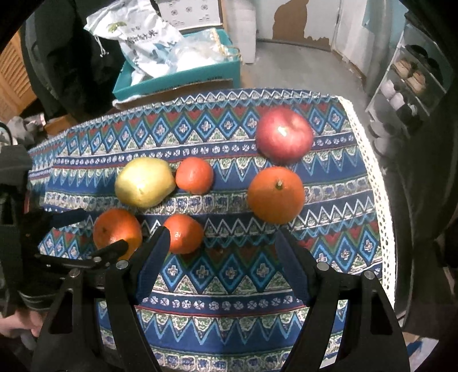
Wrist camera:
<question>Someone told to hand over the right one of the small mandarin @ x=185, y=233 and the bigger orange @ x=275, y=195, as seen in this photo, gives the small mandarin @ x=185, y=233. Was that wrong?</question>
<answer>yes</answer>
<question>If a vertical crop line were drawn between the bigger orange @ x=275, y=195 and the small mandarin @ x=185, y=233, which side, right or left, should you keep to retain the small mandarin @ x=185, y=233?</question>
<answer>left</answer>
